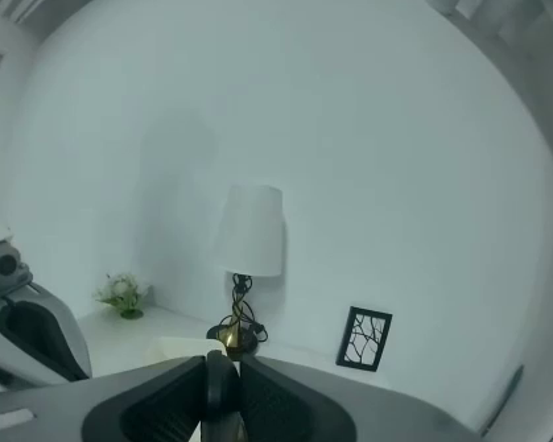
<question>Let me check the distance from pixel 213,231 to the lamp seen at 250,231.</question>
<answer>18.6cm.</answer>
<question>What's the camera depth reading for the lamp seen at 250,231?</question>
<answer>37.9cm.</answer>
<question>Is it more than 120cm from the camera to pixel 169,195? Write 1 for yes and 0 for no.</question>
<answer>0</answer>
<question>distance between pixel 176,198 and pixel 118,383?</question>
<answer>56.2cm.</answer>
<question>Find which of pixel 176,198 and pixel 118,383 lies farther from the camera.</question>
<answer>Pixel 176,198.</answer>
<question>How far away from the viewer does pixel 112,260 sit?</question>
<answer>54.2cm.</answer>
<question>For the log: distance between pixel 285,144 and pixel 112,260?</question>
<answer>68.1cm.</answer>
